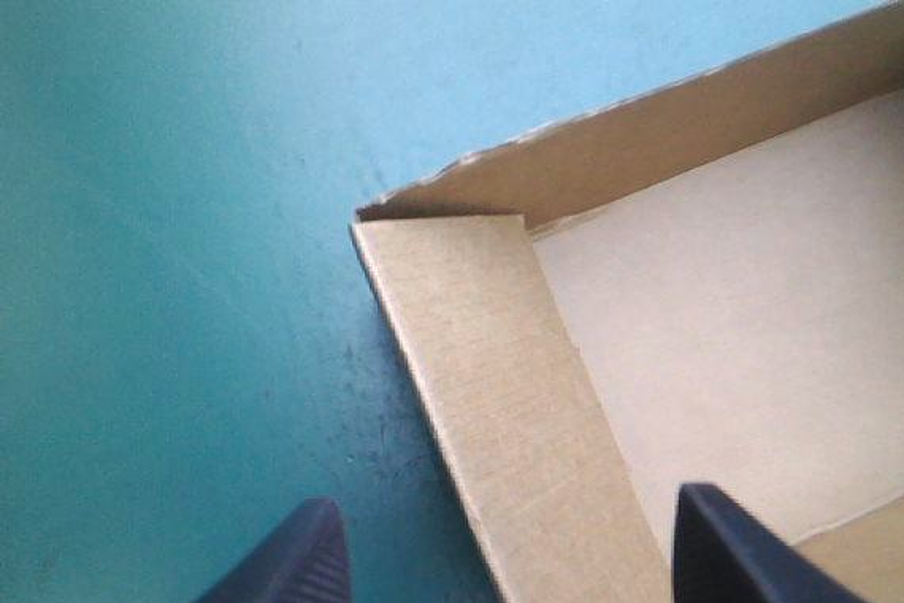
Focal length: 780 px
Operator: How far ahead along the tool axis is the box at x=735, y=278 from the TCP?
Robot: 10.3 in
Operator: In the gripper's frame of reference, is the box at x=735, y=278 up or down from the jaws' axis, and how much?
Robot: 1.3 in down
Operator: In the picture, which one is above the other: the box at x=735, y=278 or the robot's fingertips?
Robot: the box at x=735, y=278
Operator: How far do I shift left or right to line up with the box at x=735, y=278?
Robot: 4.4 in to the right
